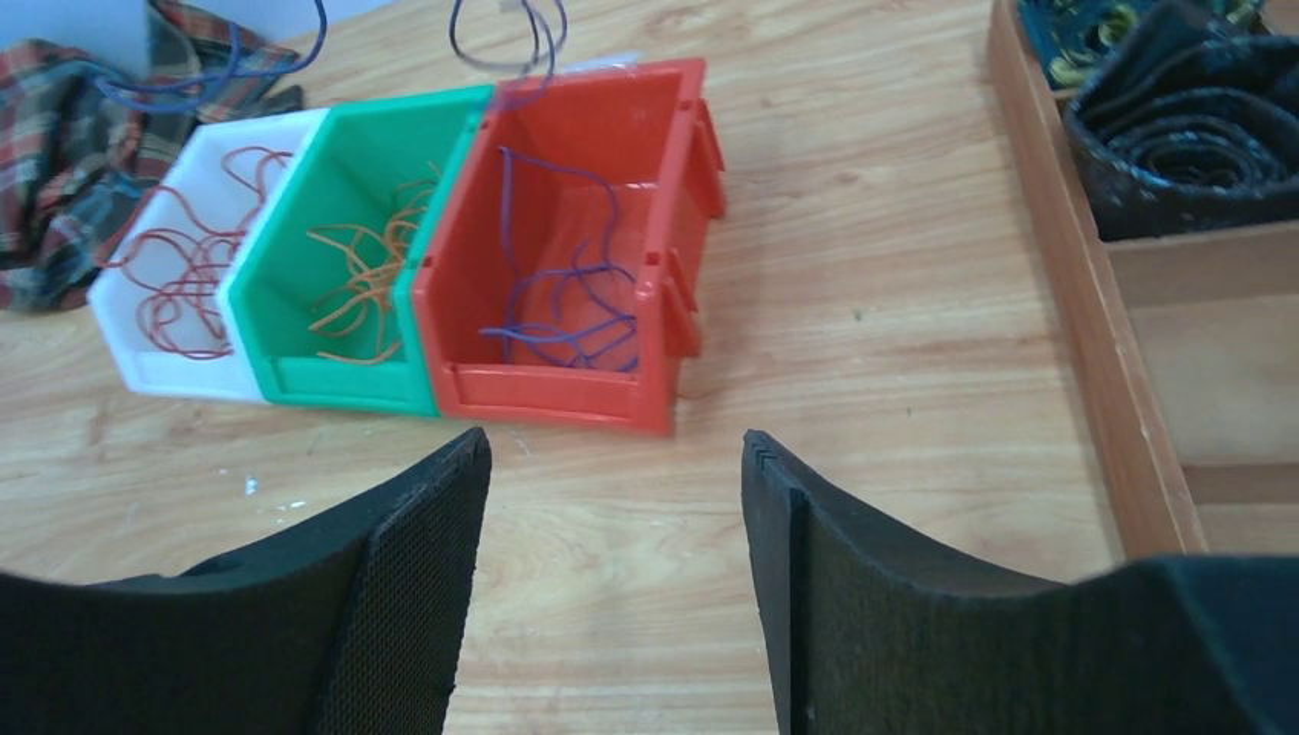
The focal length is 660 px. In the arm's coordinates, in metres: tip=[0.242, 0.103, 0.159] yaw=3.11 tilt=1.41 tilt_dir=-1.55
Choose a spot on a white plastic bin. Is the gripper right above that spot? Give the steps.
White plastic bin: at (160, 374)
Spot straight below the gripper: (742, 590)
Gap right in the picture ≈ -0.344 m
Gap up in the picture ≈ 0.139 m
Picture right, in the arm's axes = (cos(yaw), sin(yaw)) = (cos(3.11), sin(3.11)) = (-1.000, 0.032)
Picture up, in the arm's axes = (-sin(yaw), cos(yaw)) = (-0.032, -1.000)
Move = gap right × picture right + gap up × picture up = -0.344 × (-1.000, 0.032) + 0.139 × (-0.032, -1.000) = (0.340, -0.150) m
New position = tip + move = (0.242, 0.103) + (0.340, -0.150) = (0.582, -0.047) m
Distance to move = √(0.340² + (-0.150)²) = 0.372 m
Lined up (within 0.02 m)? 0.372 ≥ 0.02, so no
